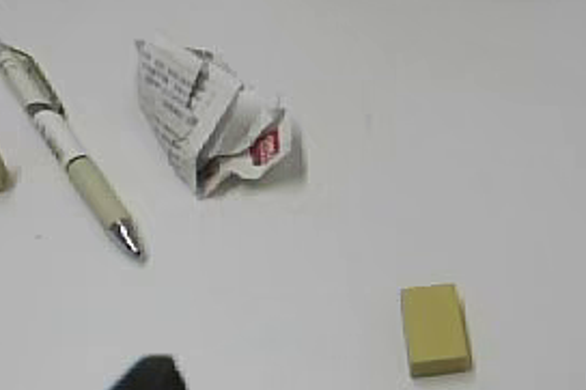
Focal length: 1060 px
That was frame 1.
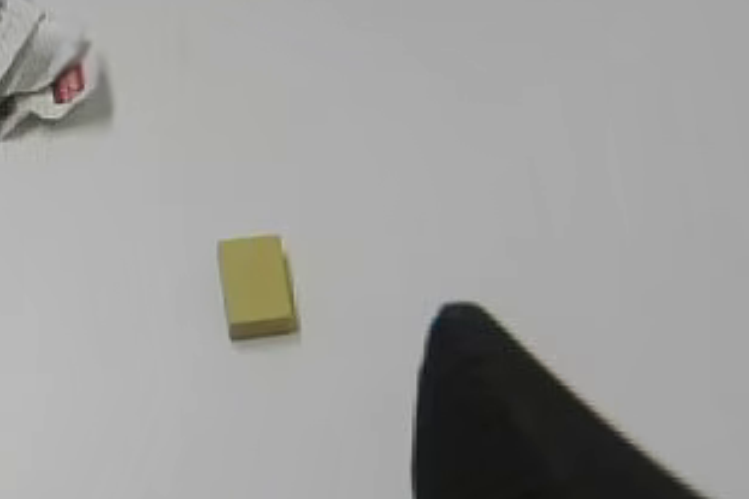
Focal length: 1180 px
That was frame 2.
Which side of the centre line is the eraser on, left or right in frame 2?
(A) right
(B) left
B
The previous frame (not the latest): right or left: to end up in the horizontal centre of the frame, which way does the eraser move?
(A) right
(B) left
B
